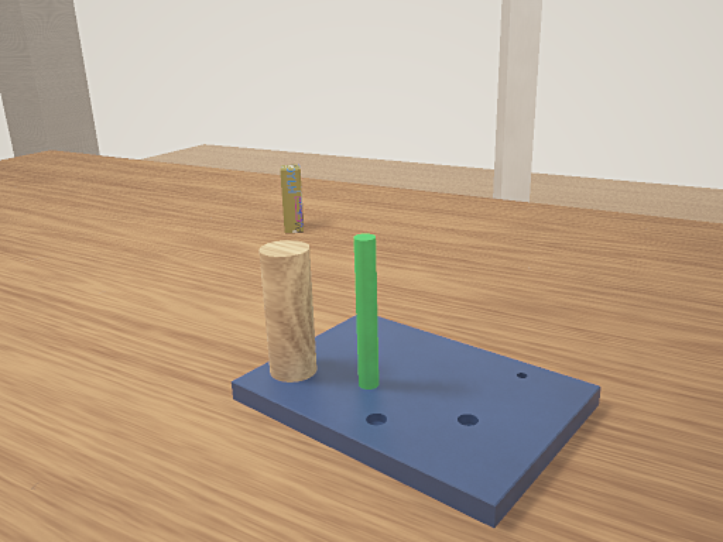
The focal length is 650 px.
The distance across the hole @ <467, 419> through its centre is 0.8 cm.
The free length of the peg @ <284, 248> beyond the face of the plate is 6.0 cm.
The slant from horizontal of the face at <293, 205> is 89 deg.
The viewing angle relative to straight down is 69 deg.
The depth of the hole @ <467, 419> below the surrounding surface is 0.5 cm.
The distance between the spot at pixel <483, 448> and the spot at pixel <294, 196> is 31.9 cm.
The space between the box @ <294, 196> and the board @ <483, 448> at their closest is 18.3 cm.
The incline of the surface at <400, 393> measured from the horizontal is 0 deg.
